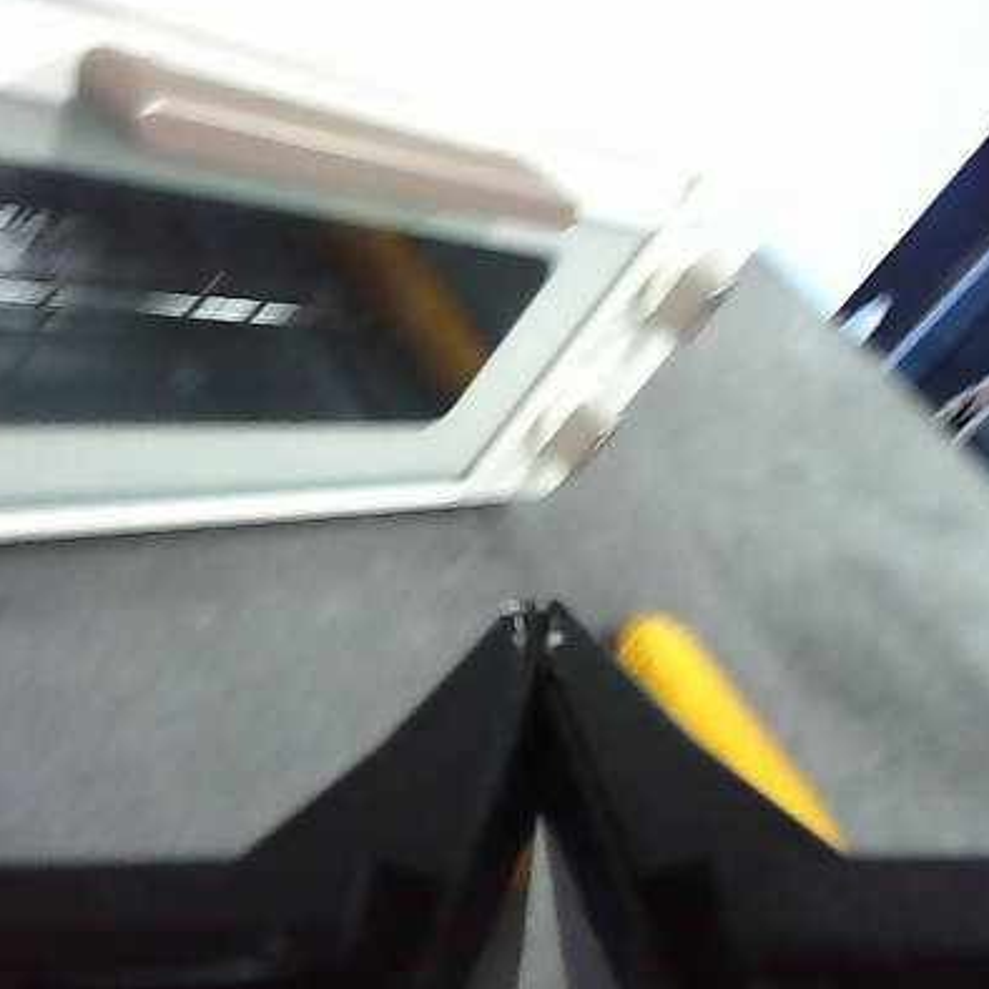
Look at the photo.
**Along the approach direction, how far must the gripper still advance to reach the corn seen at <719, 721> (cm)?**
About 27.1 centimetres.

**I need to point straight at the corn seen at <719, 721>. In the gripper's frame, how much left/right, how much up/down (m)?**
Move the gripper 0.071 metres to the right and 0.199 metres down.

